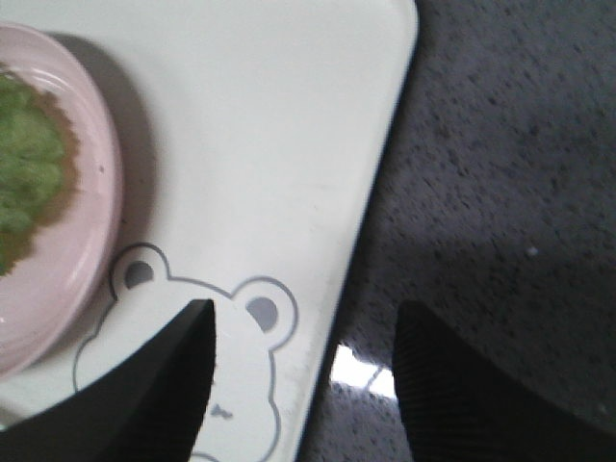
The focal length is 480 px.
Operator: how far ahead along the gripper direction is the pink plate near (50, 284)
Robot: Around 12.5cm
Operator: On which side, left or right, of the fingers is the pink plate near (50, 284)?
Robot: Left
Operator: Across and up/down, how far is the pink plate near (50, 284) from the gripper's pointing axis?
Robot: Left 13.4cm; down 5.3cm
